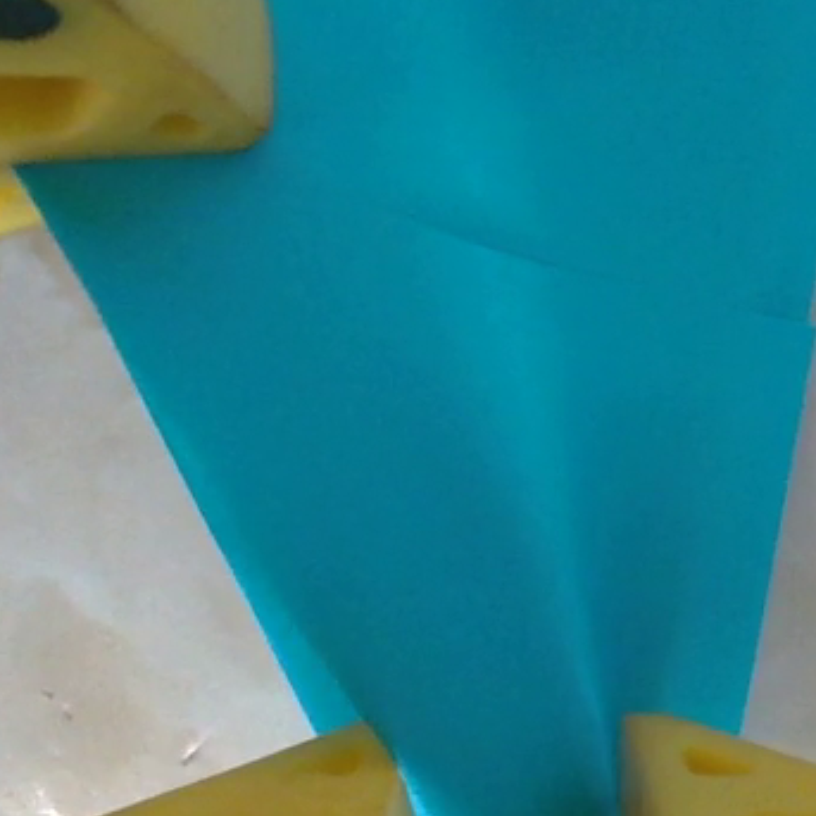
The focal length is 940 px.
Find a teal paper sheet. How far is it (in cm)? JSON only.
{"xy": [465, 343], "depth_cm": 10.9}
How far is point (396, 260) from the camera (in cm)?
11.0
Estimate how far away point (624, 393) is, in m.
0.108
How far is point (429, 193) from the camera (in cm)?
11.2
